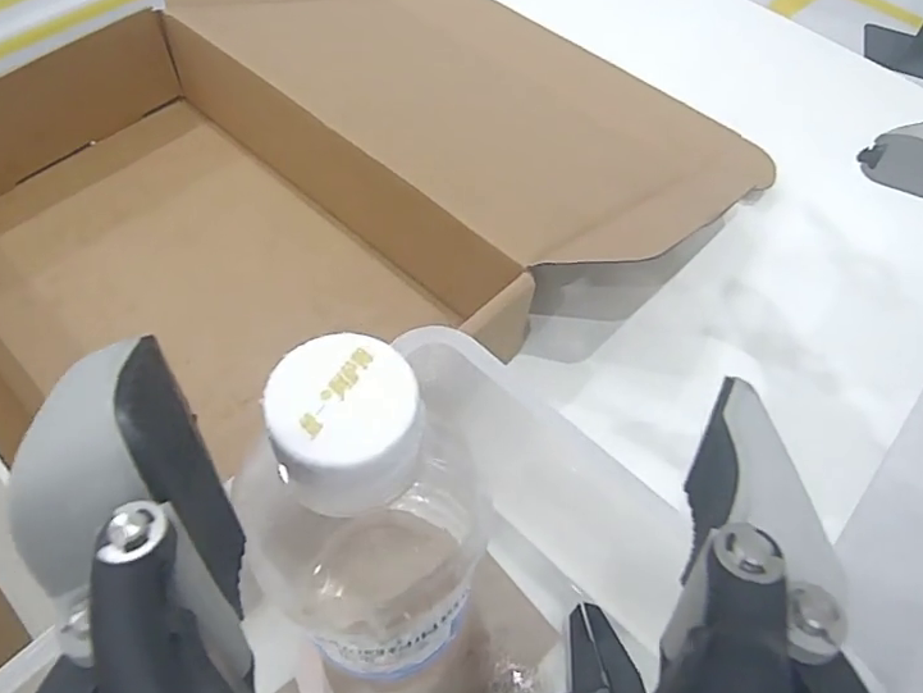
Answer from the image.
[request] Is the bottle cap seen at <342, 416>'s width under 0.7 in? Reply YES or NO.
[reply] NO
[request] In this picture, how far from the camera is the bottle cap seen at <342, 416>, in inches?
[reply] 4.4 in
